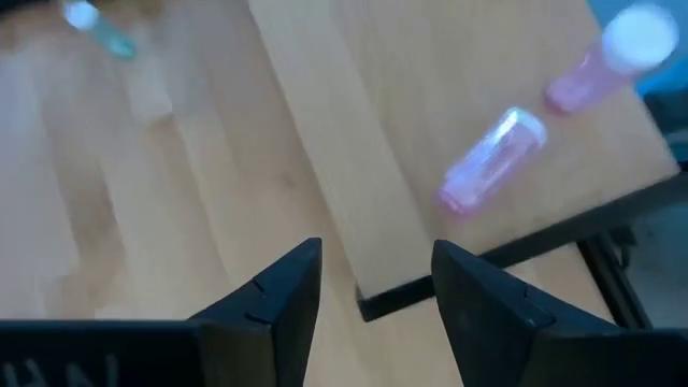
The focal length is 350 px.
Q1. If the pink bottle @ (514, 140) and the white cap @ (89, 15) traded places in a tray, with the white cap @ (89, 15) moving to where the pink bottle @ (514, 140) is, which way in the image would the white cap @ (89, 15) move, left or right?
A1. Right.

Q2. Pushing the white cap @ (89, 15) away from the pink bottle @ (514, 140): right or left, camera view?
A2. Left.

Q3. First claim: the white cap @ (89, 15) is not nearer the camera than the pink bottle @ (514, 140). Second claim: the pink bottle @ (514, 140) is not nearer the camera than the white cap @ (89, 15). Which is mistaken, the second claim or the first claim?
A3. The second claim.

